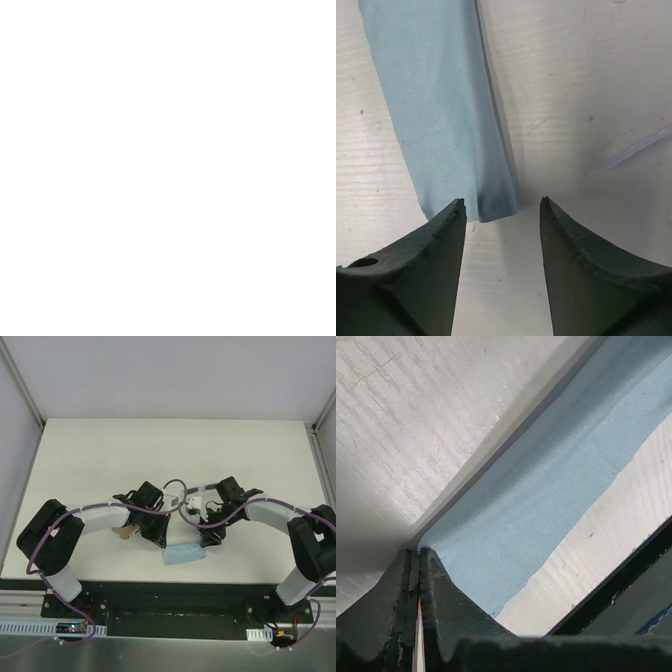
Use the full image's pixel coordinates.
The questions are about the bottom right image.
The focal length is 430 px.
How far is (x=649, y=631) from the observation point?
32.5cm

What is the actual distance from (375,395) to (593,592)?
0.614ft

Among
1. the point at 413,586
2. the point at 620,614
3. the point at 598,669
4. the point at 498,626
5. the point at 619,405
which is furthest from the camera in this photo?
the point at 620,614

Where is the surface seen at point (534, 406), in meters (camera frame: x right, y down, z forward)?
(0.010, -0.034, 0.151)

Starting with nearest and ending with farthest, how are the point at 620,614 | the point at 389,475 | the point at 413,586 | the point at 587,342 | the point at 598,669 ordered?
1. the point at 598,669
2. the point at 413,586
3. the point at 389,475
4. the point at 587,342
5. the point at 620,614

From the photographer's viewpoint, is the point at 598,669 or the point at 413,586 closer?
the point at 598,669

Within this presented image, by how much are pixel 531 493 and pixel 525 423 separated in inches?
1.11

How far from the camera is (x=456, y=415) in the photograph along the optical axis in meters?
0.133

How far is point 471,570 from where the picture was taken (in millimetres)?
171

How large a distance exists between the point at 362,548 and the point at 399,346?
0.210ft

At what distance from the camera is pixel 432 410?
12.6 centimetres

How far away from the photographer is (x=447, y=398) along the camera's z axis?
12.8cm

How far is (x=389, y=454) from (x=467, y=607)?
0.185 ft

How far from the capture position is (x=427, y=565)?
12.0 centimetres

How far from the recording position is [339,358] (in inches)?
4.02

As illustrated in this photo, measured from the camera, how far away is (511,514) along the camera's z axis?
16.7 centimetres

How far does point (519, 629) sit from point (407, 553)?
10.3 centimetres

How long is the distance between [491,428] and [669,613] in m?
0.242

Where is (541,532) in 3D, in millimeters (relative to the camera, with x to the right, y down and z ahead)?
(15, 12, 186)

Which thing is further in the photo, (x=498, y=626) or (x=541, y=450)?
(x=541, y=450)

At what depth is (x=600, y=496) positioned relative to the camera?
7.80 inches

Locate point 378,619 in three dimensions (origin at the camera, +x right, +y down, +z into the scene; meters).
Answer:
(-0.025, 0.023, 0.081)

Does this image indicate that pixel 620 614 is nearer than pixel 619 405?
No
